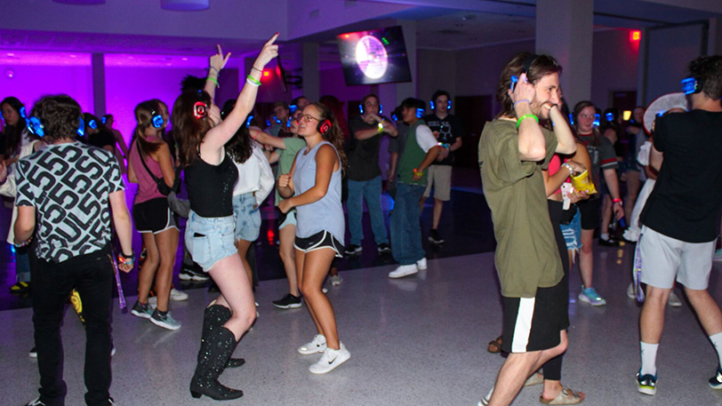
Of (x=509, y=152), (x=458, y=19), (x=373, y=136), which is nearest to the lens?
(x=509, y=152)

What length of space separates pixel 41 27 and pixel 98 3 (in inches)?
125

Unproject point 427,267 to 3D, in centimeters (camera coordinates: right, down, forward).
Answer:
(65, 64, 572)

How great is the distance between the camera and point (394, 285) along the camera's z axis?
5123mm

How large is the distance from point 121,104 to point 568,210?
2167 cm

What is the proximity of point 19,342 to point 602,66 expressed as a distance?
13856 mm

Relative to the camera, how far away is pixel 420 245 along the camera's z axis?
18.0 ft

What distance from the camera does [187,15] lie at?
13.3 meters

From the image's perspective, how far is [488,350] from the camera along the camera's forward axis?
3.62m

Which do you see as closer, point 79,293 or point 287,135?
point 79,293

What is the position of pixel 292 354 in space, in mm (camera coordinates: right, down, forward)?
(-421, 943, 3642)

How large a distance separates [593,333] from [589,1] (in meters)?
6.34

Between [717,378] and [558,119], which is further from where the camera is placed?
[717,378]

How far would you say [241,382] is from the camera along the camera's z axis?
325cm

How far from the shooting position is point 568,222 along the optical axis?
3625 millimetres

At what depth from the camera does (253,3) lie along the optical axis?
44.6 ft

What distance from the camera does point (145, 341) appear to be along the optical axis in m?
3.86

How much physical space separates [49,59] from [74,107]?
1904 centimetres

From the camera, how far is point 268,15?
13748mm

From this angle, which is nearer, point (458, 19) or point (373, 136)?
point (373, 136)

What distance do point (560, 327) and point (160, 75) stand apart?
22496mm

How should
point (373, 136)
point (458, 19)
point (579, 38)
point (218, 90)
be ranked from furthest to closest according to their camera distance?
point (218, 90) → point (458, 19) → point (579, 38) → point (373, 136)

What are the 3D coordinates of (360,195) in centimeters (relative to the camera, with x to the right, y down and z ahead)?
(0, -8, 635)
